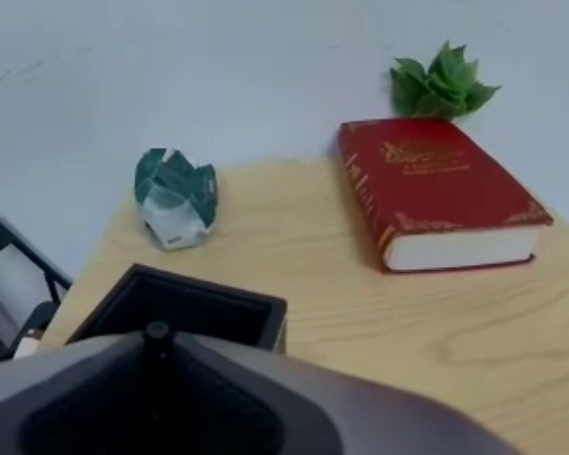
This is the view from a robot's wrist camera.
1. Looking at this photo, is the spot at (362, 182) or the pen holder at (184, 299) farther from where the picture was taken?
That's the spot at (362, 182).
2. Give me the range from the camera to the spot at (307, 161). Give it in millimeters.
It's about 511 millimeters away.
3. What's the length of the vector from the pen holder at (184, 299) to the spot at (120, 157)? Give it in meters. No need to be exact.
~0.44 meters
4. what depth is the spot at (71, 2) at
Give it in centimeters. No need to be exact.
Roughly 30 centimeters.
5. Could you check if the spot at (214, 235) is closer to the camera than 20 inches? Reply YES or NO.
YES.
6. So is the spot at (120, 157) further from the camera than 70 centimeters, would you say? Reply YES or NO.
NO.
